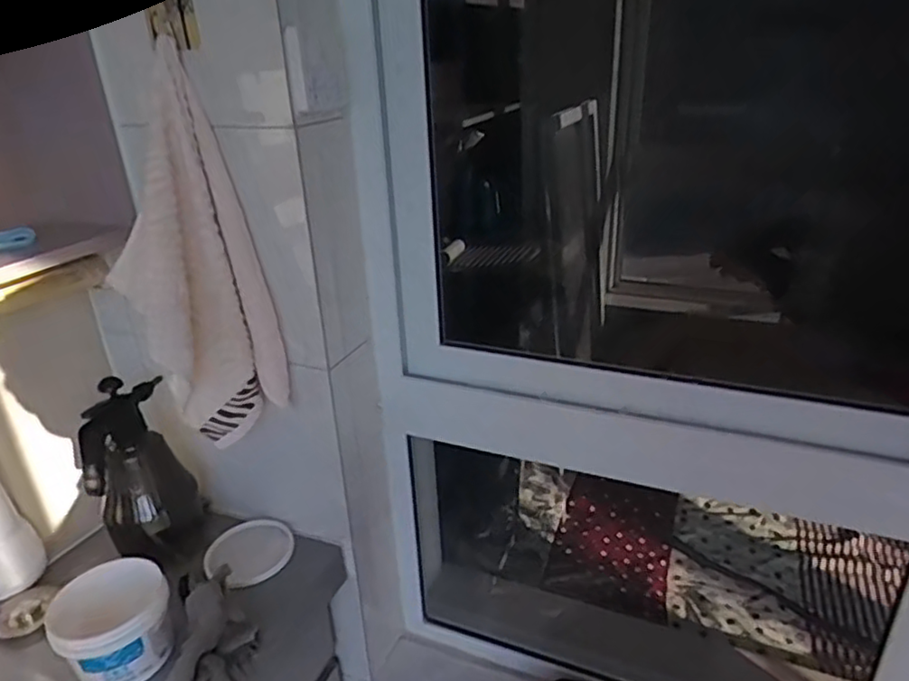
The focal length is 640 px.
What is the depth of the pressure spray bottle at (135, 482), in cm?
91.8
